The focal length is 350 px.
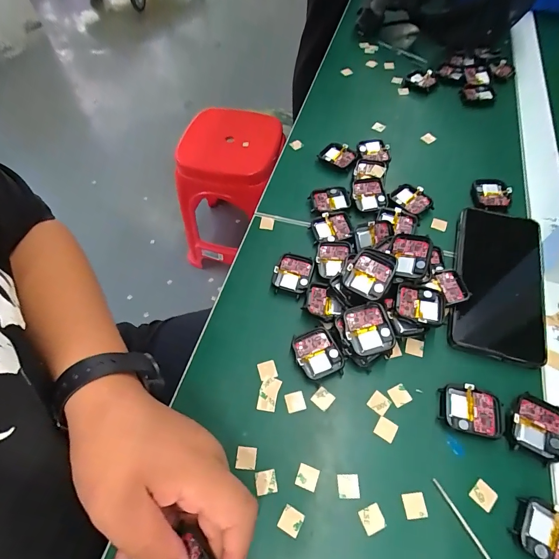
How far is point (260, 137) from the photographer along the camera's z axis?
3.000 ft

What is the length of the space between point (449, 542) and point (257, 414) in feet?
0.526

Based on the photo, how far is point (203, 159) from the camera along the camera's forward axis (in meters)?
1.027

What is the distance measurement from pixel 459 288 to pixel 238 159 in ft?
2.572

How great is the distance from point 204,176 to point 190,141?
200 mm

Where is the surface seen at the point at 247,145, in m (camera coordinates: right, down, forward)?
(-0.087, -0.363, 0.934)

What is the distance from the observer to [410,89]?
1.742ft

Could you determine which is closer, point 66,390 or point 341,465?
point 66,390

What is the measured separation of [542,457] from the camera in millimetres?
260

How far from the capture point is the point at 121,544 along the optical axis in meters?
0.194

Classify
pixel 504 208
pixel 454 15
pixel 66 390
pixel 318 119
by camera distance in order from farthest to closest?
pixel 318 119 > pixel 454 15 > pixel 504 208 > pixel 66 390

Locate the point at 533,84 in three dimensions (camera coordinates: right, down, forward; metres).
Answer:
(0.378, -0.290, 0.514)

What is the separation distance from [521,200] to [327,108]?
508mm

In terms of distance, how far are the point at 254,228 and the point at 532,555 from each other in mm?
356

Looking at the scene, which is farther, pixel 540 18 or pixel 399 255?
pixel 540 18

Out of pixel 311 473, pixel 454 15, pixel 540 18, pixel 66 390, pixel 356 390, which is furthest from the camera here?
pixel 540 18

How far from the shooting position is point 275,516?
0.824 ft

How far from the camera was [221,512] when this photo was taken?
200 millimetres

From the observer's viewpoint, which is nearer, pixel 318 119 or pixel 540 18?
pixel 540 18

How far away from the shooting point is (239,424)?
0.933ft

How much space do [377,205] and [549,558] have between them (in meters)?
0.324

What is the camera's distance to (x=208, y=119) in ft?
3.211

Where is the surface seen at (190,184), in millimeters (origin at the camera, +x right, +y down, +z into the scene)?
(-242, -259, 945)
